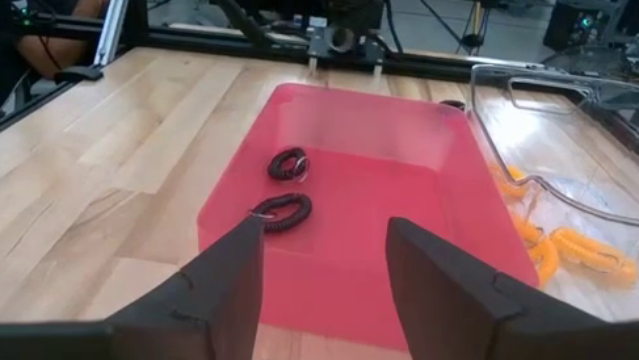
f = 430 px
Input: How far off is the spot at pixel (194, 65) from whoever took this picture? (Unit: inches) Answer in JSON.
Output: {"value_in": 26}
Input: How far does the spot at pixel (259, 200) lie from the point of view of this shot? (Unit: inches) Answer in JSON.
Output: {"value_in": 15}
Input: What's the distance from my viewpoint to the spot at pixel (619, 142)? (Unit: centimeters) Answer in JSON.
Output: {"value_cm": 58}
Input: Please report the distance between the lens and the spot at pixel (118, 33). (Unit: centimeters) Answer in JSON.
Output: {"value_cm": 64}
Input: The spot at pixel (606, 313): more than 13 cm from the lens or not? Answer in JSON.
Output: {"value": true}
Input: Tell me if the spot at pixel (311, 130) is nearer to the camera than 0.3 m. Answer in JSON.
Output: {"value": false}
